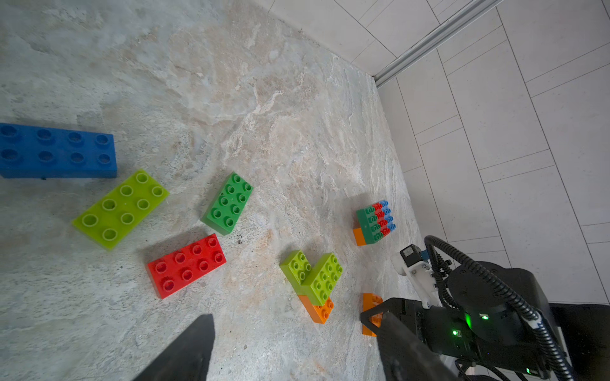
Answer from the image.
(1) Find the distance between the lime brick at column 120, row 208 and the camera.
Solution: 0.176 m
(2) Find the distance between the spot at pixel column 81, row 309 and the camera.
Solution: 0.160 m
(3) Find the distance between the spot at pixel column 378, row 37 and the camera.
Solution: 0.571 m
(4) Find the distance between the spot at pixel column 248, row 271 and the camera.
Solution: 0.255 m
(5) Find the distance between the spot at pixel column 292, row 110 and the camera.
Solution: 0.381 m
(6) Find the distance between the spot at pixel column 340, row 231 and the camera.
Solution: 0.387 m
